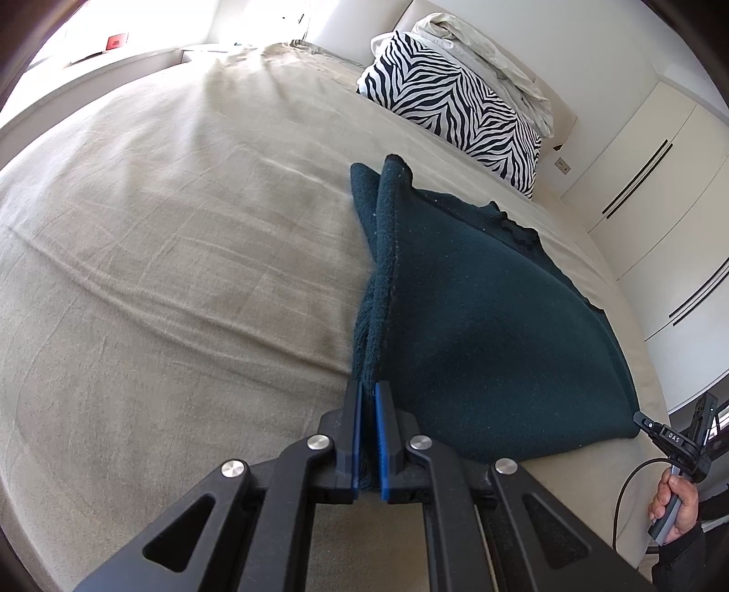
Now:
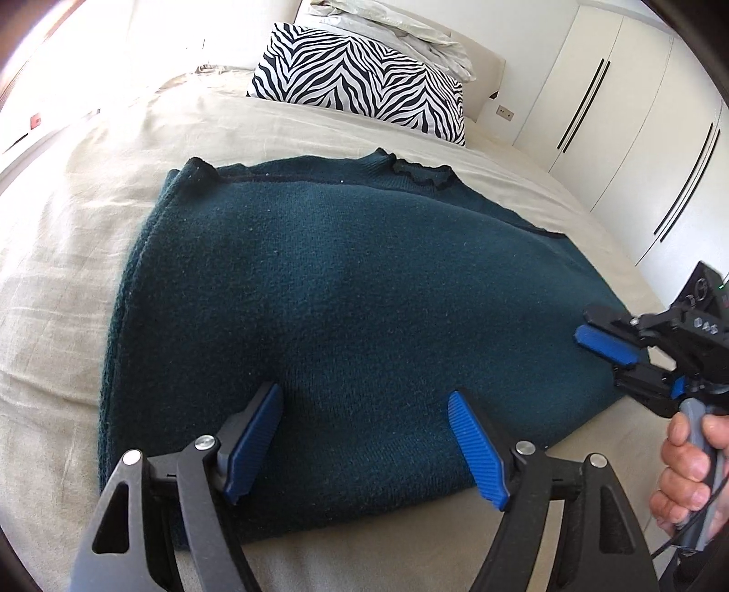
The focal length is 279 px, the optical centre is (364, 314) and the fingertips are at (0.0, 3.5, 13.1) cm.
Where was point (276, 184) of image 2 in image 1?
[447, 216]
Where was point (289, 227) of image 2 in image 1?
[466, 261]
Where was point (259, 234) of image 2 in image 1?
[452, 262]
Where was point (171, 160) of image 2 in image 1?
[329, 146]
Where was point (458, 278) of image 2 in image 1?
[550, 329]
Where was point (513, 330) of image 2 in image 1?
[574, 370]
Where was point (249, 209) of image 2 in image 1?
[440, 236]
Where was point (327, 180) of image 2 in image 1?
[472, 224]
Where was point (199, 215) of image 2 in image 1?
[414, 229]
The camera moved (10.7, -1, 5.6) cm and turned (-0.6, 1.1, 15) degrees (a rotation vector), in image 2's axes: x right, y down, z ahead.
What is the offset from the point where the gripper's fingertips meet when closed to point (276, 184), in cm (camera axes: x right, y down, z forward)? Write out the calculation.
In image 1: (447, 216)
Lens distortion: too large to triangulate
Estimated depth ≈ 18.2 cm
Right of the camera ≈ -6.4 cm
Down from the camera ≈ -9.6 cm
From the fingertips = (right, down, depth) - fingertips = (-6.4, -9.6, 18.2) - (0.0, 3.5, 13.1) = (-6.4, -13.1, 5.1) cm
Would closing now pinch that exact spot? no
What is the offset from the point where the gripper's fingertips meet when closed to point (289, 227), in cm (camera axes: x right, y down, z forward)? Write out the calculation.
In image 1: (466, 261)
Lens distortion: too large to triangulate
Estimated depth ≈ 15.0 cm
Right of the camera ≈ -4.3 cm
Down from the camera ≈ -5.0 cm
From the fingertips = (right, down, depth) - fingertips = (-4.3, -5.0, 15.0) - (0.0, 3.5, 13.1) = (-4.3, -8.5, 1.9) cm
Would closing now pinch that exact spot? no
